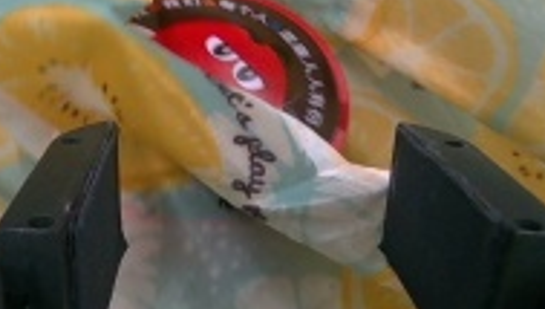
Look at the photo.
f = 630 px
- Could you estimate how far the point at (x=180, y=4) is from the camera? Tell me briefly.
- 14 centimeters.
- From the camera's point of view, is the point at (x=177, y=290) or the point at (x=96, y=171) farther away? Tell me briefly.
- Farther: the point at (x=177, y=290)
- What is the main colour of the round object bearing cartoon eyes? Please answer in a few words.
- Bright red
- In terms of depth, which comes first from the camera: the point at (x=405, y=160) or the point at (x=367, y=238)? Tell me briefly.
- The point at (x=405, y=160), it seems.
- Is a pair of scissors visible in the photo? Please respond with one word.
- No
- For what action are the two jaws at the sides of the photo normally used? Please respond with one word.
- Grasping
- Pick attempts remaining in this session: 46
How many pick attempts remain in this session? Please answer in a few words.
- 46 pick attempts
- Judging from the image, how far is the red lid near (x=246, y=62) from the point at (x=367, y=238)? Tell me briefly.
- Approximately 5 centimeters.
